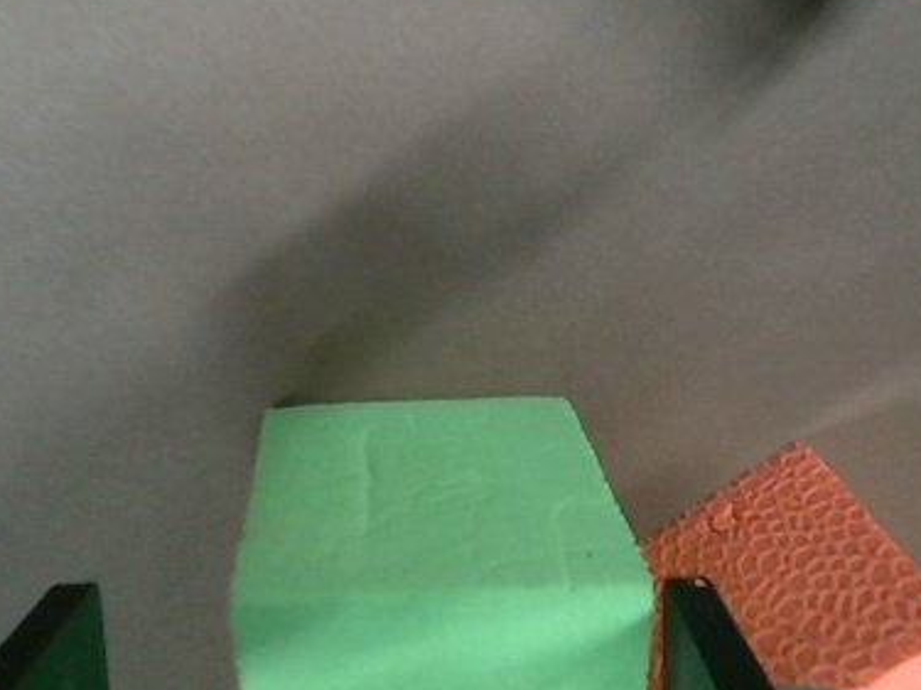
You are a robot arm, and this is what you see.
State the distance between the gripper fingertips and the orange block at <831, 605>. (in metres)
0.077 m

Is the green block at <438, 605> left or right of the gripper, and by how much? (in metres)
right: 0.009 m

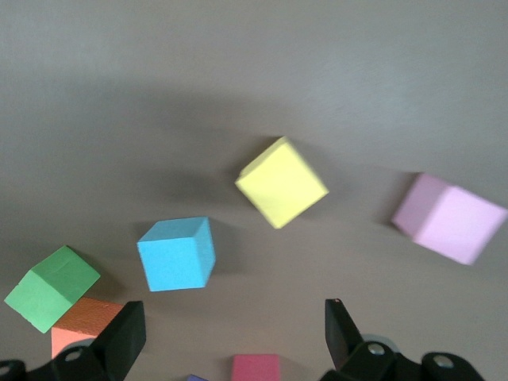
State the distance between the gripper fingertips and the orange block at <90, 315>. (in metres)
0.309 m

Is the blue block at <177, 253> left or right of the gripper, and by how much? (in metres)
left: 0.068 m

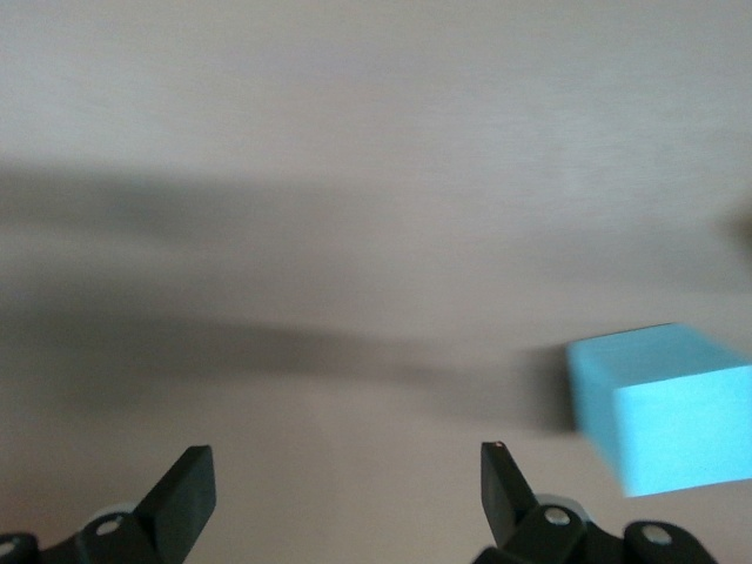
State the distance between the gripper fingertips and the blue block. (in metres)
0.147 m

